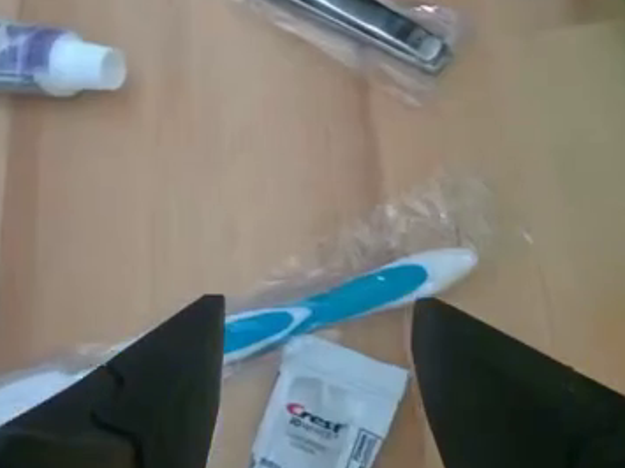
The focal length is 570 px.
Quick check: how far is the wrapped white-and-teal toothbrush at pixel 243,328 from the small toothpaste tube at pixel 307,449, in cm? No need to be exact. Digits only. 4
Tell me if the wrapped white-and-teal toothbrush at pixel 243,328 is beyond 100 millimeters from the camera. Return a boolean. True
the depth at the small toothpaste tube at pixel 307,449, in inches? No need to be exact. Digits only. 7
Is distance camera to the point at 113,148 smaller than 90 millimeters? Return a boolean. False
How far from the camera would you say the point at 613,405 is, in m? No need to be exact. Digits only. 0.07
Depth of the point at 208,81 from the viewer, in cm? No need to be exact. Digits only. 21
